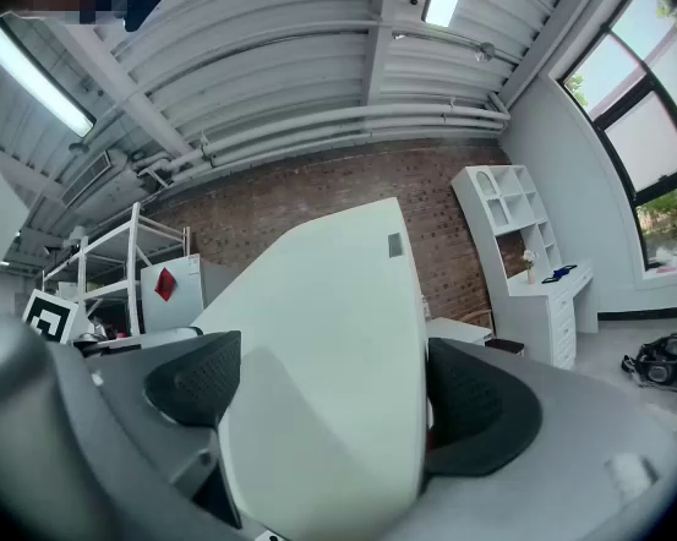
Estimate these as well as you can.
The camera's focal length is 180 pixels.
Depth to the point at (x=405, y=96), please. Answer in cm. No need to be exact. It's roughly 135 centimetres from the lens.
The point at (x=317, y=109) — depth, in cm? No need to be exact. 144 centimetres or so.
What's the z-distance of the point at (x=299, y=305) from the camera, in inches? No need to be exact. Looks like 5 inches.
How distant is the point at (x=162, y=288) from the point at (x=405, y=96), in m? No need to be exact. Just about 2.63 metres.
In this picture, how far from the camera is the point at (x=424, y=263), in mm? The depth is 1531 millimetres.
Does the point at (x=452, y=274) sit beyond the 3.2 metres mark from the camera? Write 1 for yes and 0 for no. 0
